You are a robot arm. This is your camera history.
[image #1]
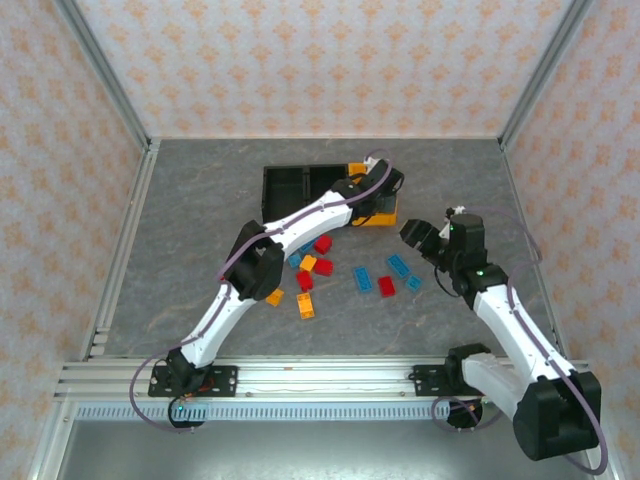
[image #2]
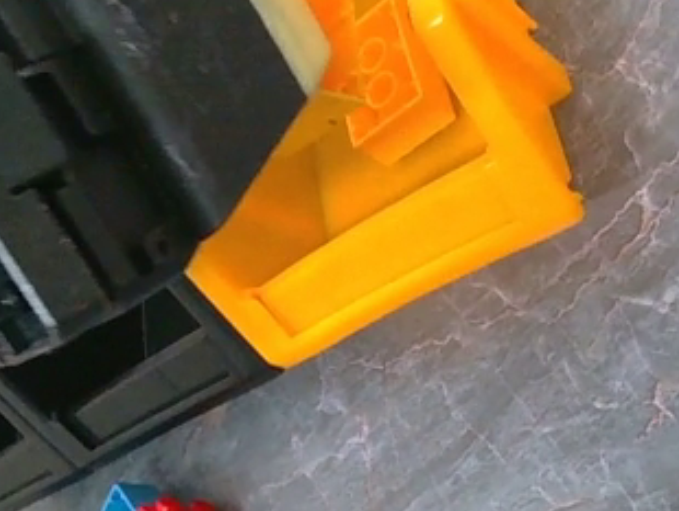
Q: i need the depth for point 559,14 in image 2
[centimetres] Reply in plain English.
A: Estimated at 28.3 cm.
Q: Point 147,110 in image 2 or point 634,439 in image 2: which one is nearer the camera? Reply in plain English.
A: Point 147,110 in image 2 is closest.
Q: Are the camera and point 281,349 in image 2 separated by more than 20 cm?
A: yes
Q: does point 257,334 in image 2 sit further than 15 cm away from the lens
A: yes
